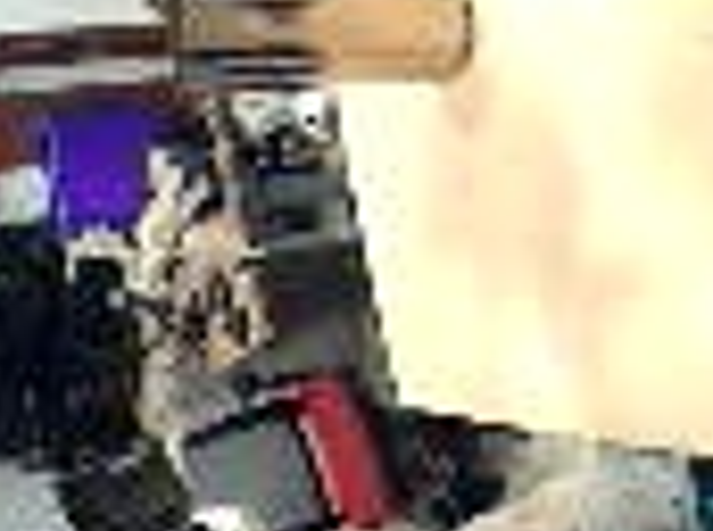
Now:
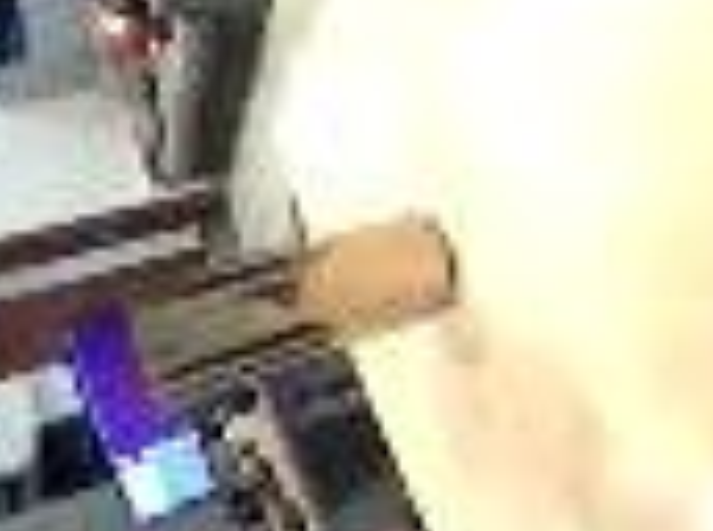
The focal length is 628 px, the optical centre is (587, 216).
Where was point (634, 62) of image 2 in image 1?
out of view
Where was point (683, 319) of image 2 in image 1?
[681, 71]
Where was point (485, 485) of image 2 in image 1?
[452, 258]
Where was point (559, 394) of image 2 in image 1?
[548, 152]
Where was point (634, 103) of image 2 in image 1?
out of view
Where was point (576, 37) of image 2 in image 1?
out of view
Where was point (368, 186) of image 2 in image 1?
out of view
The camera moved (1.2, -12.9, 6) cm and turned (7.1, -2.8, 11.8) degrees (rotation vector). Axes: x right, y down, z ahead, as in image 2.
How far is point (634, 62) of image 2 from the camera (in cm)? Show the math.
Same point in image 1: out of view, so can't triangulate
Depth by eye ≈ 38.1 cm
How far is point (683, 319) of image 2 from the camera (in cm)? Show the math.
Same point in image 1: (681, 71)
Lens distortion: small
Corrected for the turn = (681, 71) rotated by (-7.1, 2.8, -11.8) degrees = (687, 131)
Shift in y = 131 − 319 = -188 px
Pixels from centre = 131 − 216 = -85 px
Depth = (focal length × move down − pixels from centre × move ahead) / shift = (628 × (-12.9) − (-85) × 6) / (-188) = (-8101.2 − (-510)) / (-188) = -7591.2 / (-188) = 40.4 cm
